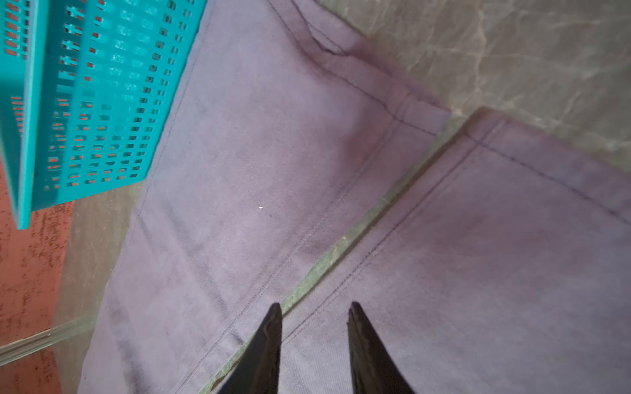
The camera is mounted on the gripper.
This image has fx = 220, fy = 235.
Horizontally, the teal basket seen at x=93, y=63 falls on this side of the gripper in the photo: left
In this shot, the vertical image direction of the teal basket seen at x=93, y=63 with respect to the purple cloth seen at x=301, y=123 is up.
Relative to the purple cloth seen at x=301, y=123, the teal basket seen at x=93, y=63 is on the left in the image.
